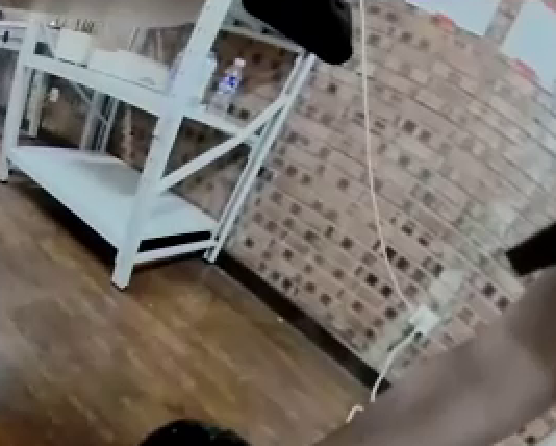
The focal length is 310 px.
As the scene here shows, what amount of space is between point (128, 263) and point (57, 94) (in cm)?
184.2

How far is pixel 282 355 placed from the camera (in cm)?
108.3

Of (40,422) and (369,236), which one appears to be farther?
(369,236)

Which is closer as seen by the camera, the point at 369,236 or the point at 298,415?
the point at 298,415

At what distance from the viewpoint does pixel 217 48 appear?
1433 mm

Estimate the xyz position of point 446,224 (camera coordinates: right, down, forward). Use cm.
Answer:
(59.4, -2.2, 112.8)

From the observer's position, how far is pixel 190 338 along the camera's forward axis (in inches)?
35.72

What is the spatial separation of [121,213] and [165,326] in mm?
457

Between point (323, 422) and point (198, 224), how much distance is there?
0.919 m

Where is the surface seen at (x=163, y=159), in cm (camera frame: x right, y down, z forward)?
(-30.2, -18.5, 85.2)

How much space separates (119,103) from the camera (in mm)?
1700

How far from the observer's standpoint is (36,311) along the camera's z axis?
0.668m

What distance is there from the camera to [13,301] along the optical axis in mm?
653

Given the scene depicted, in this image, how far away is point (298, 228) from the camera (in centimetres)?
133.2

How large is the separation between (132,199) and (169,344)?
68.1 cm

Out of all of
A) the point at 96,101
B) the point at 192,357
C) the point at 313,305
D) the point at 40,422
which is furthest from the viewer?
the point at 96,101

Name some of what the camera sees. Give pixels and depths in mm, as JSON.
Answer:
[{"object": "white shelf rack", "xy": [142, 178], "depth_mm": 859}, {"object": "brick wall", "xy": [413, 155], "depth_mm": 1167}]

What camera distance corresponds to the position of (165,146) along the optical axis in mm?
839
